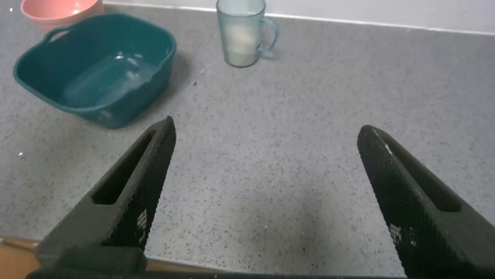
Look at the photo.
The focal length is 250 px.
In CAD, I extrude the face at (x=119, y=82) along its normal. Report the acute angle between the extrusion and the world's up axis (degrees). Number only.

8

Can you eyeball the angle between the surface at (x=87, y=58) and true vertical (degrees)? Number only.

22

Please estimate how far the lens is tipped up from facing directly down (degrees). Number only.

44

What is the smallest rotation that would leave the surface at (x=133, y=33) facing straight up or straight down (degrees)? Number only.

84

